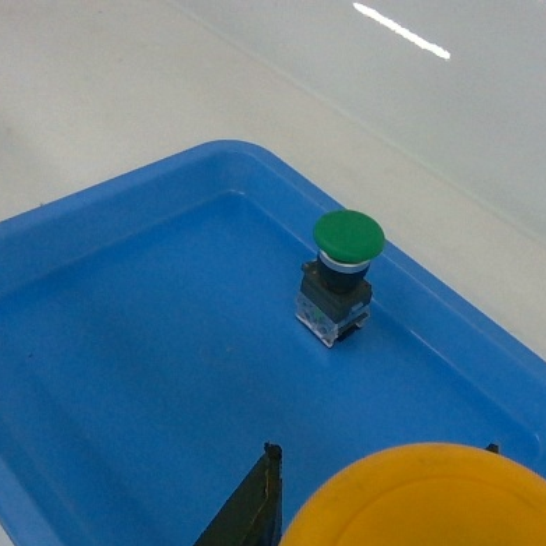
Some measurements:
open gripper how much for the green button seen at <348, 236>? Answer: about 38mm
